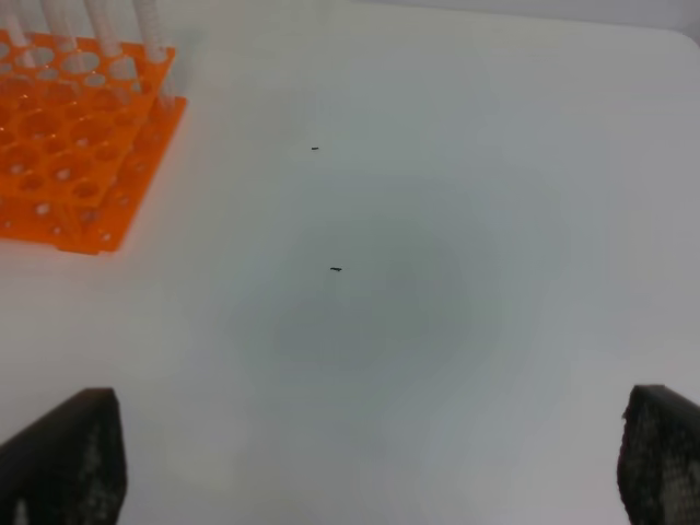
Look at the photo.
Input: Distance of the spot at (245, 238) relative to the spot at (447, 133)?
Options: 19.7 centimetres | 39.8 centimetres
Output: 19.7 centimetres
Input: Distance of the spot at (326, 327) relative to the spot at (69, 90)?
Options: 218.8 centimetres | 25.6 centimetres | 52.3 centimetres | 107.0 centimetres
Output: 25.6 centimetres
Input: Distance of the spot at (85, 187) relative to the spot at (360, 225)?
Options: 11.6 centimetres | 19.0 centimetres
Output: 19.0 centimetres
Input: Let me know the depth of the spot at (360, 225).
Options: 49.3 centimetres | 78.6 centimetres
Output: 49.3 centimetres
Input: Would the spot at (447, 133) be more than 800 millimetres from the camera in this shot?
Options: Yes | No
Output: No
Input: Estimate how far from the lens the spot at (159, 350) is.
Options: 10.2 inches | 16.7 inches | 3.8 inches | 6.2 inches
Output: 16.7 inches
